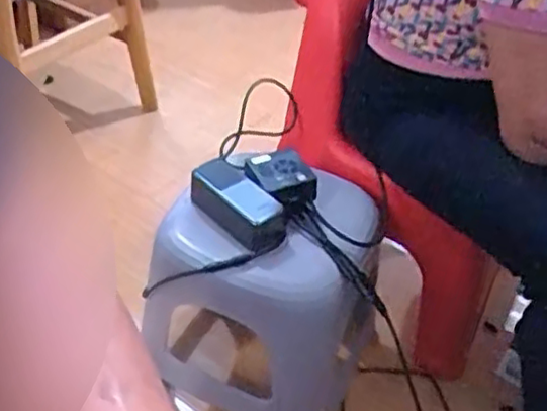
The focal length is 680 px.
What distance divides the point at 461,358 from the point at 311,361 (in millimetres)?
283

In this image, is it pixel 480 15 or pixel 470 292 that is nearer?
pixel 480 15

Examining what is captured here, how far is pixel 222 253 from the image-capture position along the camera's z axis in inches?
34.93

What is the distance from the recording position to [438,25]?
923mm

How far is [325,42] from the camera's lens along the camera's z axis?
3.993 ft

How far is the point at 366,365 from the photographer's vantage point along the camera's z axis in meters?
1.141

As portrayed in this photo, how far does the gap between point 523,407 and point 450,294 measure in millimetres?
209

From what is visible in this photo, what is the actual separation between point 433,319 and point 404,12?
0.471 metres

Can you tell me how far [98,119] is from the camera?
6.094ft

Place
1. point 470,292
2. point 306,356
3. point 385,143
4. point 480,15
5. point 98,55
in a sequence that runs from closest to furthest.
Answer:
point 480,15 → point 306,356 → point 470,292 → point 385,143 → point 98,55

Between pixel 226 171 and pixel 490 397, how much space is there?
550 mm

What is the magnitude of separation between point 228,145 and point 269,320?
281mm

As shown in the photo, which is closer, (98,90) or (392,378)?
(392,378)

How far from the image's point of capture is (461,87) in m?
0.898

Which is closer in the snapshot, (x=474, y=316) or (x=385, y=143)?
(x=474, y=316)

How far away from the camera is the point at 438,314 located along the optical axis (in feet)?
3.546

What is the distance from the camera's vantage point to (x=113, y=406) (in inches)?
9.18

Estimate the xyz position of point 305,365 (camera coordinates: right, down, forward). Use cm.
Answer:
(4.4, 21.9, 93.8)

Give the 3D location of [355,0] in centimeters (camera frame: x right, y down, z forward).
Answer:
(13.0, -32.6, 110.0)

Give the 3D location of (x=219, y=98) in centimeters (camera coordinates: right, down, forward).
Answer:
(-13.9, -27.7, 177.2)

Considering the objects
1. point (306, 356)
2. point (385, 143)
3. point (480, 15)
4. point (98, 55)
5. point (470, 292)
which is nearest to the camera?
point (480, 15)

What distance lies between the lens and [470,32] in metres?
0.863

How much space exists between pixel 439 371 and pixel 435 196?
0.279m
